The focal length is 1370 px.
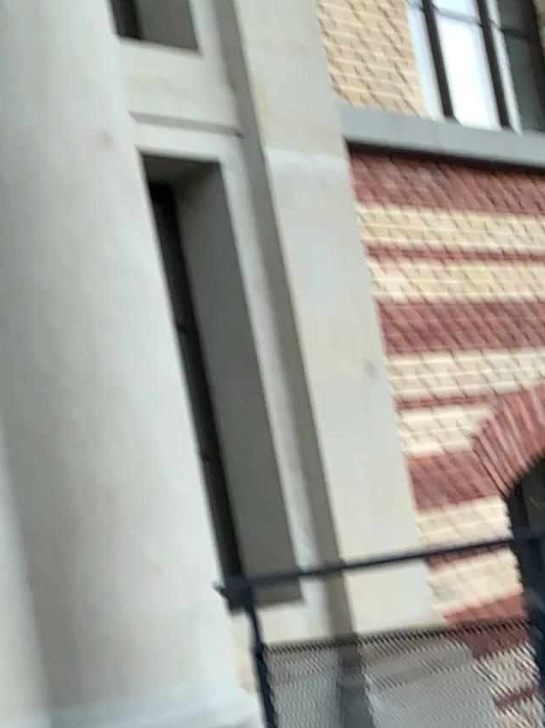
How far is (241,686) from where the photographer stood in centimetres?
424

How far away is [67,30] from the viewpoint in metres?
4.49

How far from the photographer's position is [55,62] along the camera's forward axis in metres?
4.46

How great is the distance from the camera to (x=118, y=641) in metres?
4.23

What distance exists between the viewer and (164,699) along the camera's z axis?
165 inches

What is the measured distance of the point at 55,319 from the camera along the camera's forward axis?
14.2ft

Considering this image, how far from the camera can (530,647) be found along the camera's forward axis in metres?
3.38

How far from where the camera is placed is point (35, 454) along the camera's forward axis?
4.30 meters
